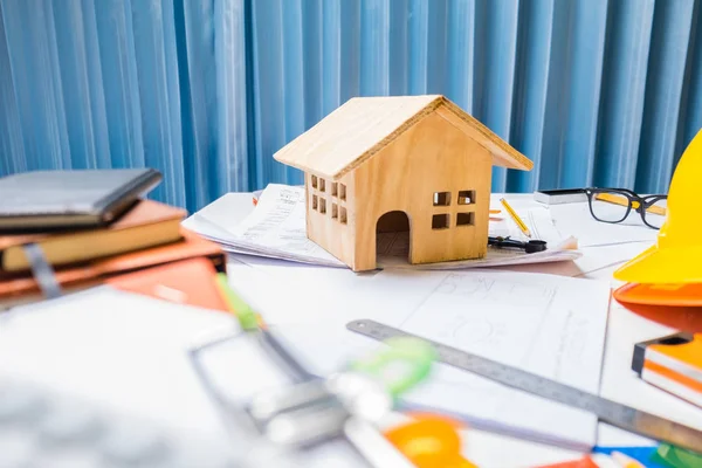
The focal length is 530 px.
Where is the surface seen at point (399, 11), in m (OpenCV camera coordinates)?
(0.13, -0.58, 1.37)

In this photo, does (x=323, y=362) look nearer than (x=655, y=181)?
Yes

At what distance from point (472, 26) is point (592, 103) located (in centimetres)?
40

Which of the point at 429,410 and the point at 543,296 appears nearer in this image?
the point at 429,410

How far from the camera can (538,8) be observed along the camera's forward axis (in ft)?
4.61

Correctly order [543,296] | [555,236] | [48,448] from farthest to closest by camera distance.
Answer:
[555,236] > [543,296] > [48,448]

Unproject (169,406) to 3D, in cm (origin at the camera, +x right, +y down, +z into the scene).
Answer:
(-8, 8, 24)

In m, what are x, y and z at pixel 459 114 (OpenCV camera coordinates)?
(0.12, -0.14, 0.61)

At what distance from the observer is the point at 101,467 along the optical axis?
205 mm

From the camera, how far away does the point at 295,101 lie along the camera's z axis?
140cm

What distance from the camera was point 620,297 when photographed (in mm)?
542

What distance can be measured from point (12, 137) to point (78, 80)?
230 mm

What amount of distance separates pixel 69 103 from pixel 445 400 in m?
1.32

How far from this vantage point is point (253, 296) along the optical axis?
1.81 feet

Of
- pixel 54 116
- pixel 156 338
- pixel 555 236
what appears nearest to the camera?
pixel 156 338

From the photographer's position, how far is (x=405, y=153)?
615 millimetres

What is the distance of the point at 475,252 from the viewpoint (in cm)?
68

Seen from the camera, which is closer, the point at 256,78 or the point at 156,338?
the point at 156,338

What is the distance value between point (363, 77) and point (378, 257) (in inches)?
33.5

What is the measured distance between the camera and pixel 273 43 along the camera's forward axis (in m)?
1.35

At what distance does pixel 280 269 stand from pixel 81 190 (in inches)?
11.2

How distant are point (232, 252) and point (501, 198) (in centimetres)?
58

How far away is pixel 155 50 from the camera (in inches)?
51.4
